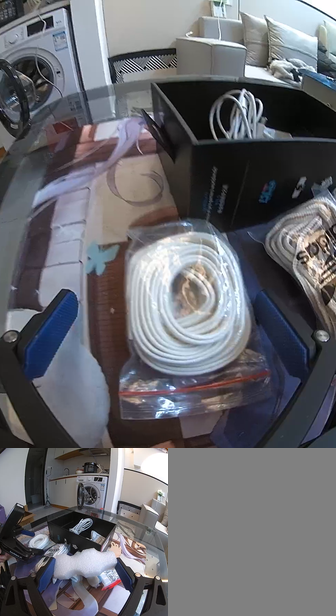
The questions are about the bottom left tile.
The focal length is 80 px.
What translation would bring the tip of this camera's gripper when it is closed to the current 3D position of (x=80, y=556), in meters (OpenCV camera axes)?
(-0.009, -0.011, -0.016)

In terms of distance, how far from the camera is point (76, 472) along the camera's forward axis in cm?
131.4

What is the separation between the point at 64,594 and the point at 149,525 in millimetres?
1085

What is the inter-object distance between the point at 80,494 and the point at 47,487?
1350mm

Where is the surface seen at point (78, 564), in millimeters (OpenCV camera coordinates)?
(-7, 44, 102)

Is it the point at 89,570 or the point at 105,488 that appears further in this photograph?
the point at 105,488

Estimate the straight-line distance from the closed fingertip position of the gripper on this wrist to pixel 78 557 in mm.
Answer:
22

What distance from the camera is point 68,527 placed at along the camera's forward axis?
0.31m

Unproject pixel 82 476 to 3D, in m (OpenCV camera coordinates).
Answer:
(-0.040, -1.035, 1.212)

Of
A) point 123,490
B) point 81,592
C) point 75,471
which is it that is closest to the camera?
point 81,592

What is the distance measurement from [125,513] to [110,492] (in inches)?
26.97

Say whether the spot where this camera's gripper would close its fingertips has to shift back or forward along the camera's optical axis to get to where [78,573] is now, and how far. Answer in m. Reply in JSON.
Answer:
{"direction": "back", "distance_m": 0.027}

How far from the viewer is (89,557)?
0.351 ft

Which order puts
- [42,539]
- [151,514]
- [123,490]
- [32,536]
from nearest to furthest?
[42,539]
[32,536]
[151,514]
[123,490]

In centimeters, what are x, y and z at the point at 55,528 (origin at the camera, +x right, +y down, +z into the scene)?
(-7.7, -1.0, 20.9)

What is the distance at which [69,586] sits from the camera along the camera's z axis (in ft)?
0.45

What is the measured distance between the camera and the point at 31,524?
0.37 m

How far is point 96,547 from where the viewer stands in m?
0.15

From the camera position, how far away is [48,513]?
1.78m

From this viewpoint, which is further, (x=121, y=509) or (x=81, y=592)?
(x=121, y=509)

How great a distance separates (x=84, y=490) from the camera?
42.94 inches

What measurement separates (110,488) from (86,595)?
4.365 feet

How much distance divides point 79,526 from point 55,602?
0.707ft

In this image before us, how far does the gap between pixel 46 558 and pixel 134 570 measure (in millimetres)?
232

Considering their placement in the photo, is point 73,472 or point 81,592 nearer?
point 81,592

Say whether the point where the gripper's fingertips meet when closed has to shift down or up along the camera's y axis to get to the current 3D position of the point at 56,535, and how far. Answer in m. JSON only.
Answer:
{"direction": "up", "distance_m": 0.036}

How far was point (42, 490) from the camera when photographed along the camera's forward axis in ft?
6.32
